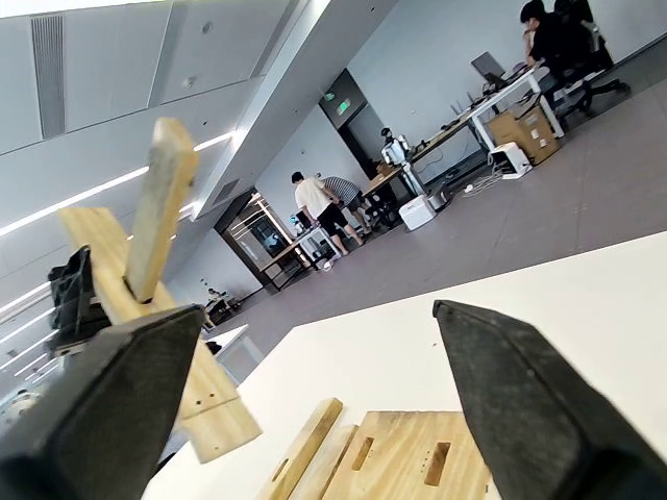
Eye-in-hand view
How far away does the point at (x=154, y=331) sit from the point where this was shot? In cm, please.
The camera is 7.4 cm from the point at (x=154, y=331).

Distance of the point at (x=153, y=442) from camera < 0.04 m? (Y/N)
N

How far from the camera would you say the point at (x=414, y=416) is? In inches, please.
Somewhere near 12.1 in.

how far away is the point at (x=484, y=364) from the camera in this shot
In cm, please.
Maybe 7.5 cm.

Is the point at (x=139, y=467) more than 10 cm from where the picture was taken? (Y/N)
N

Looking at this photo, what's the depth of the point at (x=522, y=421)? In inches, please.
It's roughly 2.5 in from the lens.

